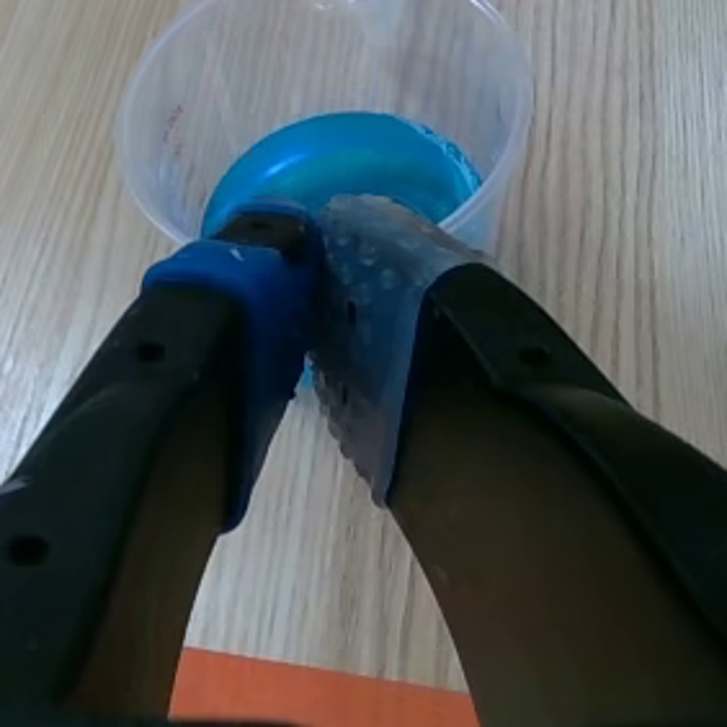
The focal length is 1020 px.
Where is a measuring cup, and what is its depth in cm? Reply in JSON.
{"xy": [341, 29], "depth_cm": 26.6}
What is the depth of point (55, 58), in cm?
38.0
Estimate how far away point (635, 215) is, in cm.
29.2
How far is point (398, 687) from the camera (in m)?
0.238
